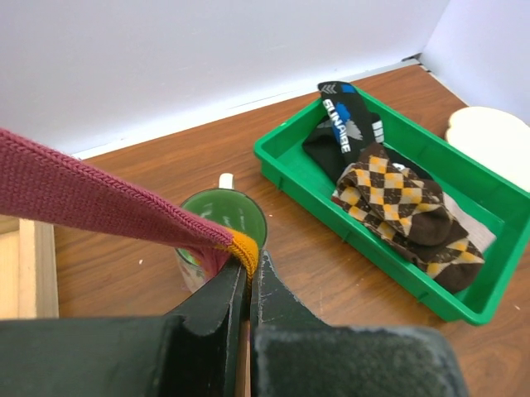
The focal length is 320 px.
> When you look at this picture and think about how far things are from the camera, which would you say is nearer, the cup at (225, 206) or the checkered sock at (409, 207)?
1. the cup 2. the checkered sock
1
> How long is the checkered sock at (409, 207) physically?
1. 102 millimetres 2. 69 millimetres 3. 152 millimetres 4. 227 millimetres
3
